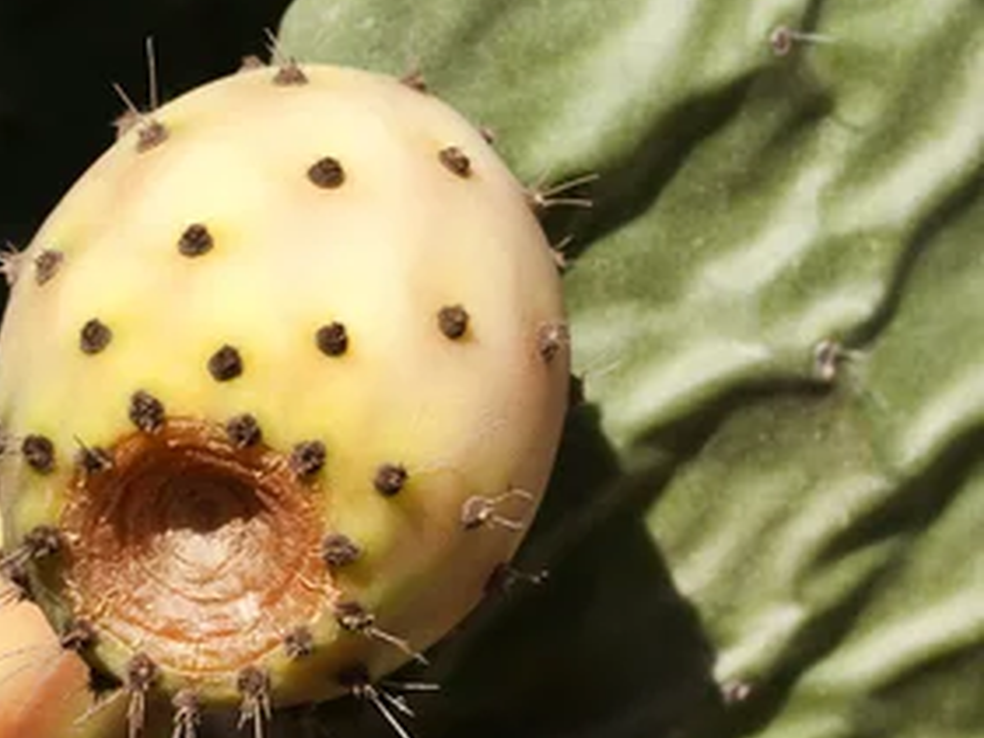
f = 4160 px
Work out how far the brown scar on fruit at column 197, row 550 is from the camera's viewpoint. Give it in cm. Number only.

37.5

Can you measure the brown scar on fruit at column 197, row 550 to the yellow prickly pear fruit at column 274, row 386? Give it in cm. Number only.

1.9

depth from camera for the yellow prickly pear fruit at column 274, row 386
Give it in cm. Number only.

36.4

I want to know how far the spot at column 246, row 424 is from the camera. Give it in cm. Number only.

36.3

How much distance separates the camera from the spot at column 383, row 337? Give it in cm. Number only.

36.9

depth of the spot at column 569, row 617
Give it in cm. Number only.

46.6

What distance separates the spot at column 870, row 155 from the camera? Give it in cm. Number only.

44.6

